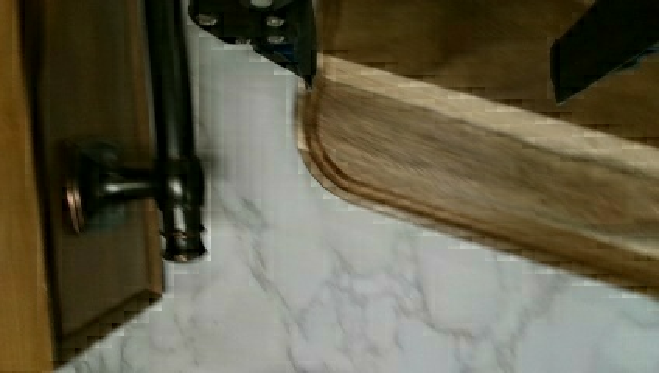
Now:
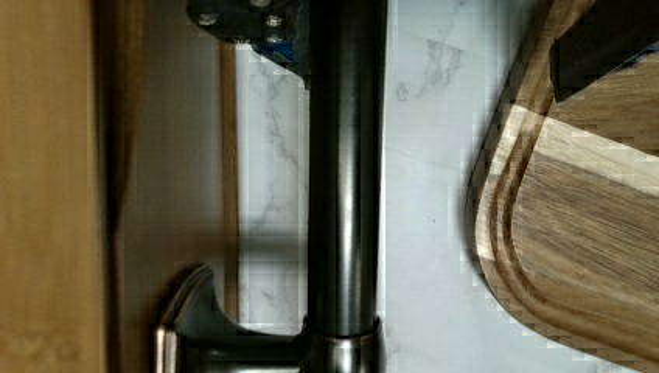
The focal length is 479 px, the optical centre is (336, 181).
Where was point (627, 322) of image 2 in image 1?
[401, 189]
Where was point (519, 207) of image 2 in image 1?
[321, 115]
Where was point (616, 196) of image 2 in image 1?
[381, 104]
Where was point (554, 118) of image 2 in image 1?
[335, 57]
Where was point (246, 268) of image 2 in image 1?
hidden
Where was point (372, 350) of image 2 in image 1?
[190, 169]
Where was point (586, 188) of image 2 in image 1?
[361, 100]
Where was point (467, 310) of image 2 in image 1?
[305, 193]
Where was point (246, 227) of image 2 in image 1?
hidden
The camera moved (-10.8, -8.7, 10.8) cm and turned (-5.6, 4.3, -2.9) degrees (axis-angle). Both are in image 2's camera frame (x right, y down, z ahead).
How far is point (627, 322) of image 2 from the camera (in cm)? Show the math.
In image 1: (401, 189)
Lens distortion: small
With the camera's turn undone = (401, 189) rotated by (5.6, -4.3, 2.9) degrees = (366, 145)
Disparity in x = 366 - 627 = -261 px
Pixels from centre = 366 - 336 = 30 px
Depth = (focal length * move right - pixels from centre * move ahead) / disparity = (479 * (-10.8) - 30 * 10.8) / (-261) = (-5173.2 - 324) / (-261) = -5497.2 / (-261) = 21.1 cm
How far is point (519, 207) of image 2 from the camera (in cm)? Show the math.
In image 1: (321, 115)
Lens distortion: small
With the camera's turn undone = (321, 115) rotated by (5.6, -4.3, 2.9) degrees = (289, 64)
Disparity in x = 289 - 519 = -230 px
Pixels from centre = 289 - 336 = -47 px
Depth = (focal length * move right - pixels from centre * move ahead) / disparity = (479 * (-10.8) - (-47) * 10.8) / (-230) = (-5173.2 - (-507.6)) / (-230) = -4665.6 / (-230) = 20.3 cm
